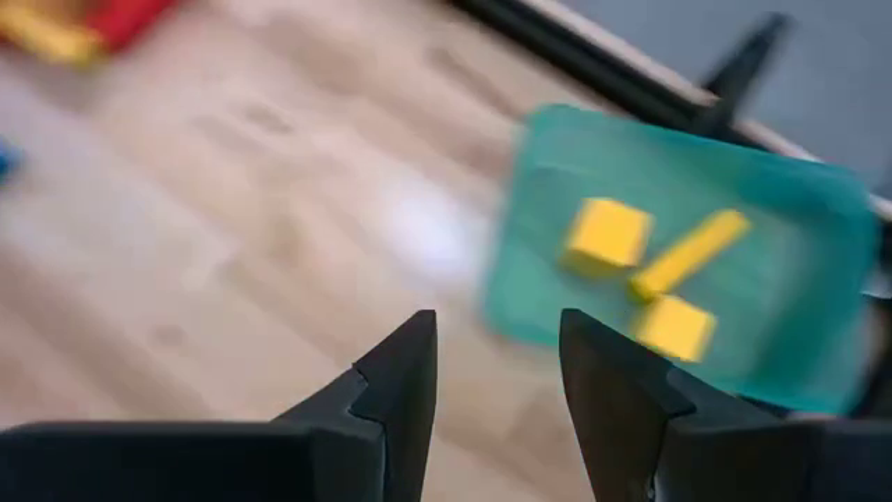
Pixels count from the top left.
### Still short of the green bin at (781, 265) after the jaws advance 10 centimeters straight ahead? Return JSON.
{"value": true}

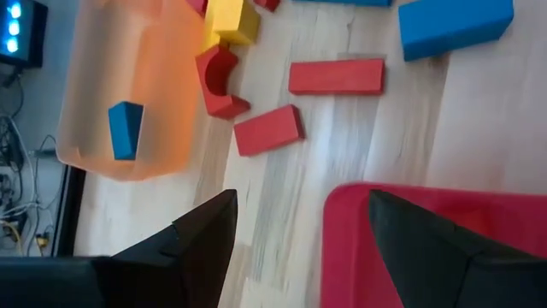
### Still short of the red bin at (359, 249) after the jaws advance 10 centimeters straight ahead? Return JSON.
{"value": false}

